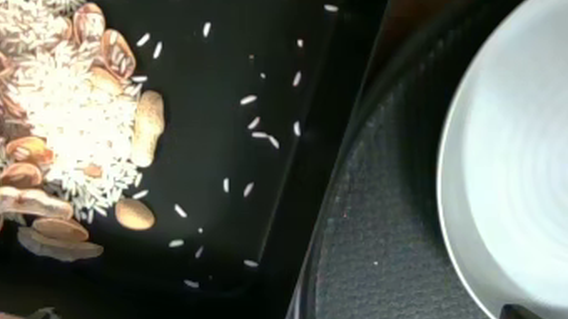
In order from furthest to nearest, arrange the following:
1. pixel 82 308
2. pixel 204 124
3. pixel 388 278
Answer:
1. pixel 388 278
2. pixel 204 124
3. pixel 82 308

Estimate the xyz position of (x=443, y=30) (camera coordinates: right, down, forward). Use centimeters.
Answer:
(7.2, -5.8, 24.2)

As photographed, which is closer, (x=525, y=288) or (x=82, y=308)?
(x=82, y=308)

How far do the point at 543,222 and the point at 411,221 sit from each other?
67mm

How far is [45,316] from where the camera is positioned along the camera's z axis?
8.9 centimetres

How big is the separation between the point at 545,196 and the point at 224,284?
6.28 inches

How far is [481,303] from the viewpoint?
0.847ft

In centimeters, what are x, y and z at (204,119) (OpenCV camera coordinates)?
(-3.5, -1.8, 23.7)

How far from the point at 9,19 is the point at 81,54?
30mm

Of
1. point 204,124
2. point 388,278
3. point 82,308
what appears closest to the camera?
point 82,308

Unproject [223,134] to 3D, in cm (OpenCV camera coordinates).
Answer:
(-2.7, -1.1, 24.0)

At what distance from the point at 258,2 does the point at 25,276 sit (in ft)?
0.491

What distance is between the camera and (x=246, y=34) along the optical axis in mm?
234

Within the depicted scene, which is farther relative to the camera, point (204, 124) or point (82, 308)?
point (204, 124)

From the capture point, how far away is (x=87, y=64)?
22.2cm

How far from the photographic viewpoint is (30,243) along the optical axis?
0.757 feet

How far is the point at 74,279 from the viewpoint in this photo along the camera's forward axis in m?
0.232

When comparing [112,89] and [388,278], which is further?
[388,278]

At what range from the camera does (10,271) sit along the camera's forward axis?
223mm

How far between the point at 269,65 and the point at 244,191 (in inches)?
2.24

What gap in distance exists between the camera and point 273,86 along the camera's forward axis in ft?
0.786

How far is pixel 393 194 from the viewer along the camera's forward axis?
0.833 ft

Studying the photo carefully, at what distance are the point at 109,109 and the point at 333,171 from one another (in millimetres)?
97
